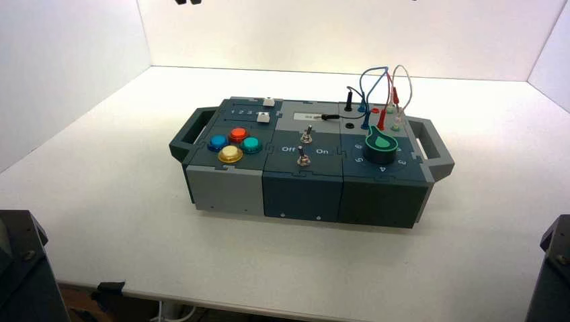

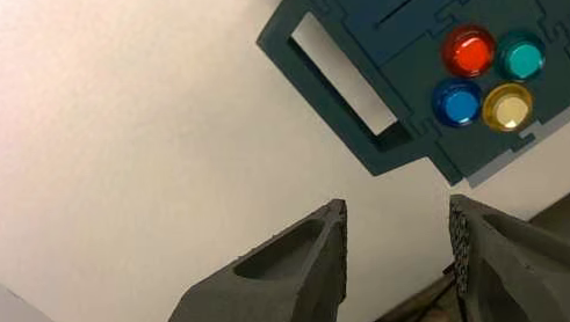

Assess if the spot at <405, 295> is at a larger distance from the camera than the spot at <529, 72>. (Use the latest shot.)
Yes.

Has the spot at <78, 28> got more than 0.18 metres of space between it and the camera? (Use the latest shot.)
Yes.

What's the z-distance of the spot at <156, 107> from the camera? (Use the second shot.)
0.41 metres.

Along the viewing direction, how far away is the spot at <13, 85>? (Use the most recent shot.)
0.41 metres.

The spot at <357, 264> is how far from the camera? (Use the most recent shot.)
0.47 metres.

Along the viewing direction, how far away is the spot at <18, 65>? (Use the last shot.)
0.40 metres.

